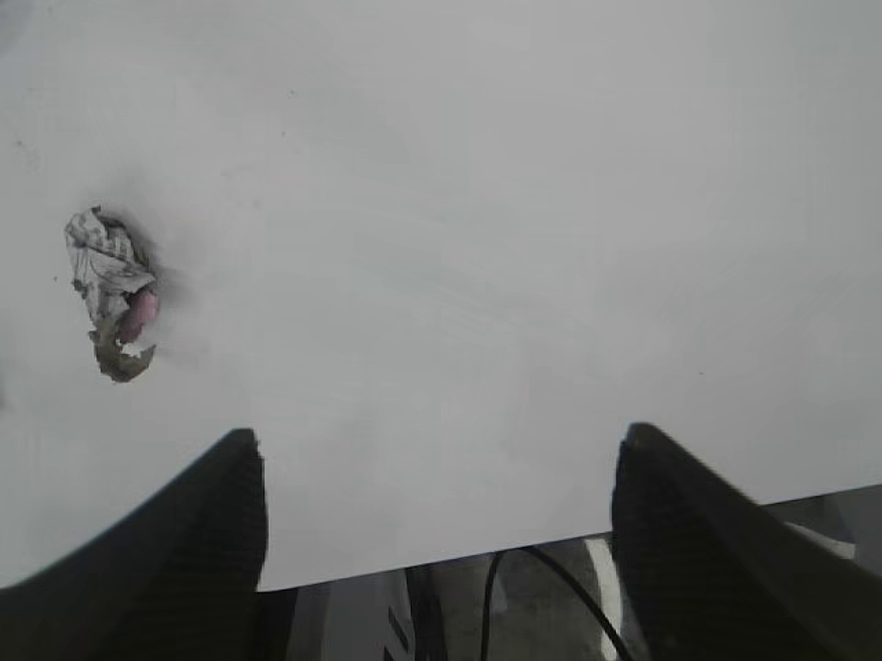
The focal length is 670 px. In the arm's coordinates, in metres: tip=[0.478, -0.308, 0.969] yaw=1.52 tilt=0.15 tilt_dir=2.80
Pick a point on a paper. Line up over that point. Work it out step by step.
Paper: at (115, 281)
Going straight down, the gripper lands at: (410, 249)
Error right in the image: about -0.119 m
Error up in the image: about -0.008 m
Image right, in the arm's axes = (cos(yaw), sin(yaw)) = (cos(1.52), sin(1.52)) = (0.051, 0.999)
Image up, in the arm's axes = (-sin(yaw), cos(yaw)) = (-0.999, 0.051)
Move = error right * image right + error up * image up = -0.119 * (0.051, 0.999) + (-0.008) * (-0.999, 0.051) = (0.002, -0.119) m
Target = tip + move = (0.478, -0.308) + (0.002, -0.119) = (0.480, -0.427) m
Length of the move = sqrt(0.002^2 + (-0.119)^2) = 0.119 m
Lined up before moving (within 0.02 m)? 0.119 >= 0.02, so no
